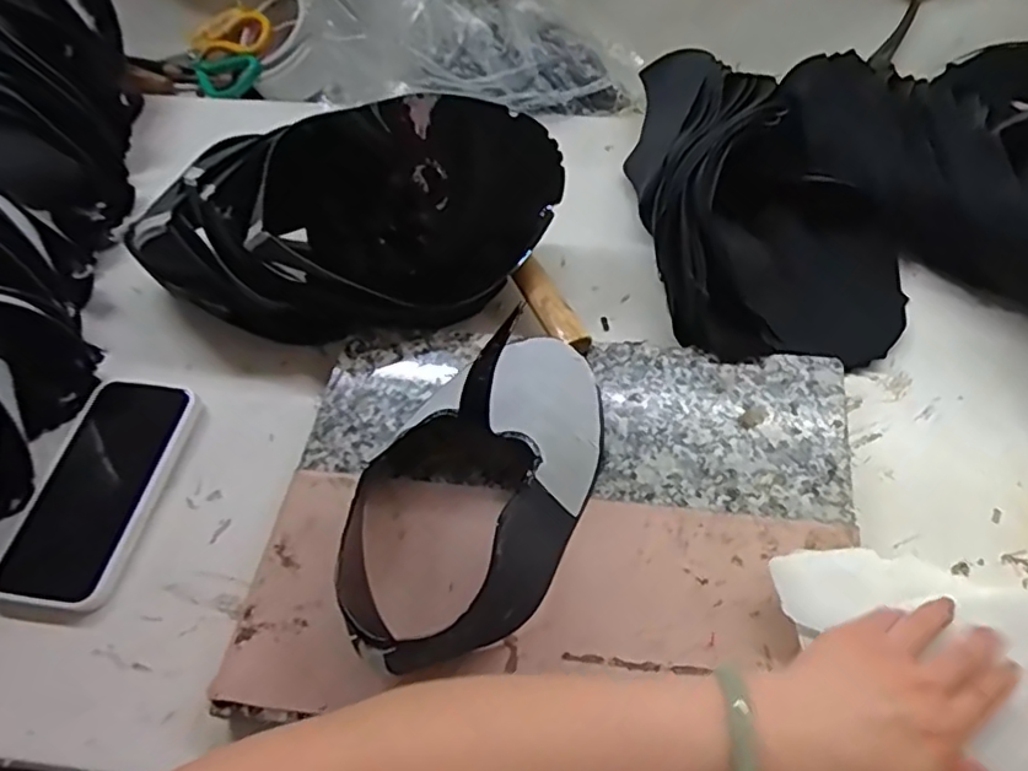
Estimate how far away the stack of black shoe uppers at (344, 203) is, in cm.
52.2
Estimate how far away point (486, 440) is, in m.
0.39
